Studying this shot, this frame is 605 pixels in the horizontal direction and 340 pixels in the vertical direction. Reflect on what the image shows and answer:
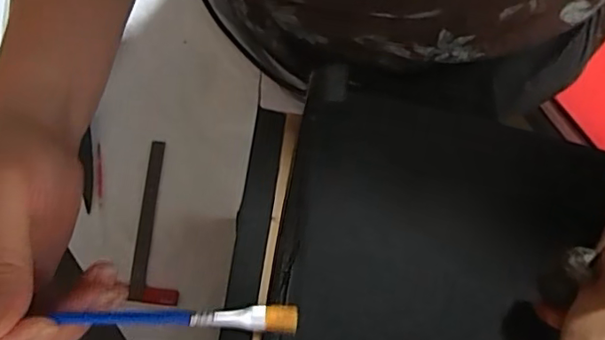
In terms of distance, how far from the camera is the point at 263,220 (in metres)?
0.228

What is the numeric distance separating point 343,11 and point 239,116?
0.329 m

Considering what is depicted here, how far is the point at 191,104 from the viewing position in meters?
0.621

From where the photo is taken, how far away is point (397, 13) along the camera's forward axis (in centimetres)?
30.8

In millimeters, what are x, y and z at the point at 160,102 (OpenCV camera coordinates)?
(-160, -75, 609)

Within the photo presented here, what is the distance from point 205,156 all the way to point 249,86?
0.097m

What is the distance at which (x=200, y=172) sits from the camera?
0.607 meters

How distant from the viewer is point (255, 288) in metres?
0.220

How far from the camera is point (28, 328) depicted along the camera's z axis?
18.0 cm

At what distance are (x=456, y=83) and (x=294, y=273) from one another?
29.3 cm

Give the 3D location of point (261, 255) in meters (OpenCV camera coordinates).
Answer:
(-0.017, 0.034, 0.224)

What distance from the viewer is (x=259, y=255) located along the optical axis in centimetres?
22.4

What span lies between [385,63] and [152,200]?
0.283 metres

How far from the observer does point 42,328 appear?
0.183 m

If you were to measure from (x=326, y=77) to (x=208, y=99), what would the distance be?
1.355 ft

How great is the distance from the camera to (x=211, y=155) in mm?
614

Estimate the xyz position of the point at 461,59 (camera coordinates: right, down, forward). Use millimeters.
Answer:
(114, -81, 429)

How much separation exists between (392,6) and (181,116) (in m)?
0.364
